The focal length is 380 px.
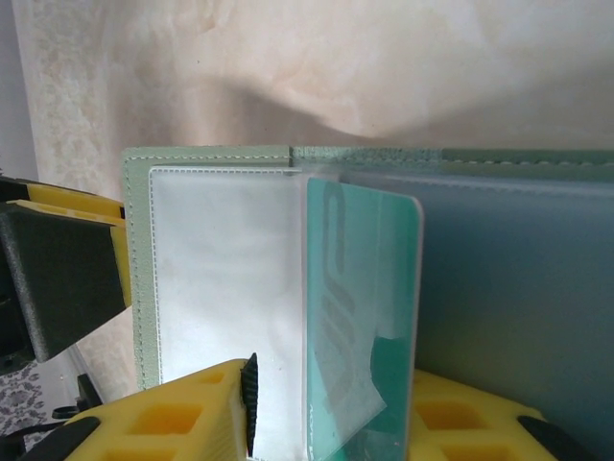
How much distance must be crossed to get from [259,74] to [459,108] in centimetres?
7.1

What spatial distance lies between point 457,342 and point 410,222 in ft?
0.114

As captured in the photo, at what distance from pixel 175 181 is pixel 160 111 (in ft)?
0.280

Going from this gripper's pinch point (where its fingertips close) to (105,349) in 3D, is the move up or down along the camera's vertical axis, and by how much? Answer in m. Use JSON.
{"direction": "down", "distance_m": 0.079}

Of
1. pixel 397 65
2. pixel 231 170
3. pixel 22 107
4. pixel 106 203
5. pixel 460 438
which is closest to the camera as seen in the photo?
pixel 460 438

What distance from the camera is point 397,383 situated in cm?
6.1

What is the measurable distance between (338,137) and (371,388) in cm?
6.4

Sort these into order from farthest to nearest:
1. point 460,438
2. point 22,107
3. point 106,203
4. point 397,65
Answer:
point 22,107, point 106,203, point 397,65, point 460,438

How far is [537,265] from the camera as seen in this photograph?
6.5 cm

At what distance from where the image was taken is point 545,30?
64 mm

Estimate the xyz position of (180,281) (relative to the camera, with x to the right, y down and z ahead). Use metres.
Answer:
(-0.042, 0.016, 0.124)

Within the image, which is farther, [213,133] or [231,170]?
[213,133]

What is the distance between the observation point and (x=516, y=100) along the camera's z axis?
2.72 inches

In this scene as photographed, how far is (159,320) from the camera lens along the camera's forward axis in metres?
0.131

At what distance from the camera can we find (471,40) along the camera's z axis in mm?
73

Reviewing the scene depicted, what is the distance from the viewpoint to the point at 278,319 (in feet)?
0.364

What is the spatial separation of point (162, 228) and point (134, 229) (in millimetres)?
12

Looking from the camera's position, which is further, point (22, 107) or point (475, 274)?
point (22, 107)

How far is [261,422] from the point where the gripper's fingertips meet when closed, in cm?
4.0

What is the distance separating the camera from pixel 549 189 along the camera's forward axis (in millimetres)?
63

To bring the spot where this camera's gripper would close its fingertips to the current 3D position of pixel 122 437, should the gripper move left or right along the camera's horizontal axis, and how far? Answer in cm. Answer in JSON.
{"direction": "left", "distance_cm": 3.0}

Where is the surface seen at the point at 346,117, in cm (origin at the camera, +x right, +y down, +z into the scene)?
(1.0, -3.1, 9.9)

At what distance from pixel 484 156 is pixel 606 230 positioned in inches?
0.93

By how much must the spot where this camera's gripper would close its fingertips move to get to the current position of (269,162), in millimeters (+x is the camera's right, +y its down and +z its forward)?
(-11, -55, 9)

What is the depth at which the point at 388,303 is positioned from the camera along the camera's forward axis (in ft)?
0.210

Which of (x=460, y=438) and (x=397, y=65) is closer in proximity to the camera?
(x=460, y=438)

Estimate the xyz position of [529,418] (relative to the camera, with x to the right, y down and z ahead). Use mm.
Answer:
(37, 31, 62)
